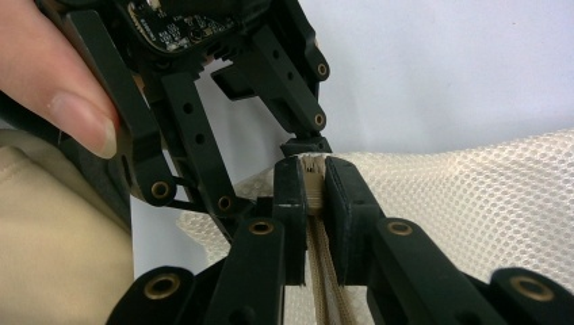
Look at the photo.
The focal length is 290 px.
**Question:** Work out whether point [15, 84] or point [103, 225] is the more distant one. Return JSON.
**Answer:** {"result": "point [103, 225]"}

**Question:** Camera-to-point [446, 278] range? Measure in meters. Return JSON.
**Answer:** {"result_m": 0.053}

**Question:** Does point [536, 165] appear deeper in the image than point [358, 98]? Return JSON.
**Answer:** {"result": false}

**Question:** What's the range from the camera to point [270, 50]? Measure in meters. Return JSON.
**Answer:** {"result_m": 0.118}

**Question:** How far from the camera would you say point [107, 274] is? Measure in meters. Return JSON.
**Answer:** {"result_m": 0.198}

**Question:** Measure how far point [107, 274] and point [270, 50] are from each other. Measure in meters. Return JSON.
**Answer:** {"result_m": 0.184}

